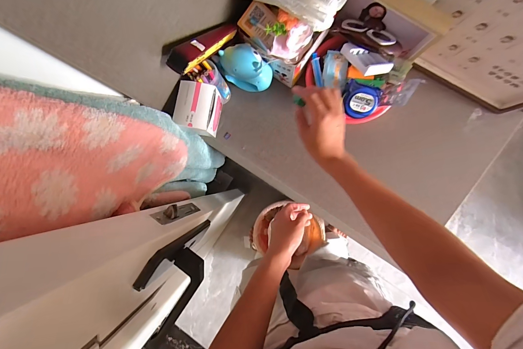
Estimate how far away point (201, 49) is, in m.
0.416
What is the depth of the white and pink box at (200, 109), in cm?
48.2
